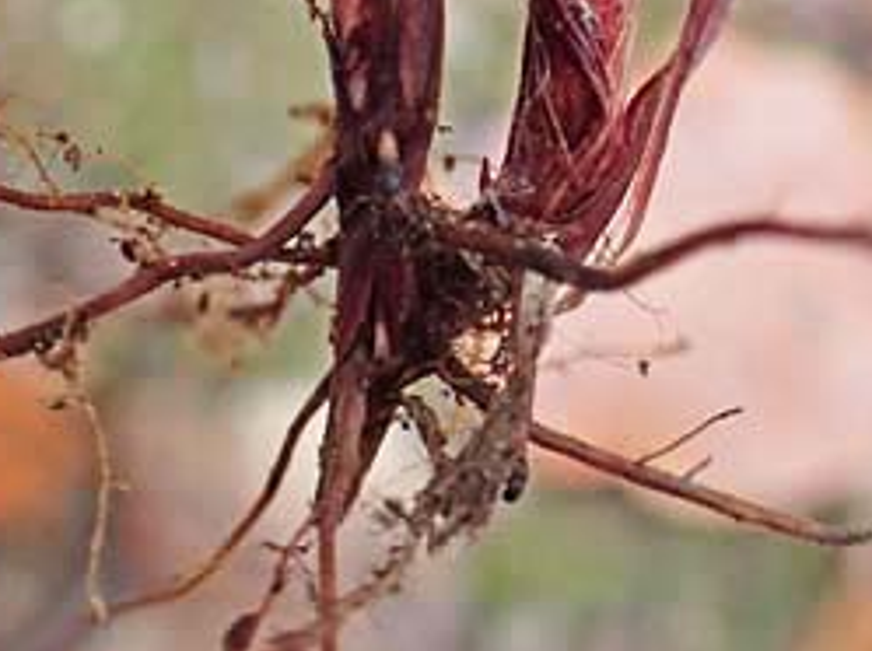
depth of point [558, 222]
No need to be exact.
It's about 204mm away.
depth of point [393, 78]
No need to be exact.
It's about 199mm away.
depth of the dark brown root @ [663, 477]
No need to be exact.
It's about 205mm away.
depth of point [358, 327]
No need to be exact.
It's about 204mm away.
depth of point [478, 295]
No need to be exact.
It's about 204mm away.
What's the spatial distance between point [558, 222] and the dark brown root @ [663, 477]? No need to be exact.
I'd say 15mm.
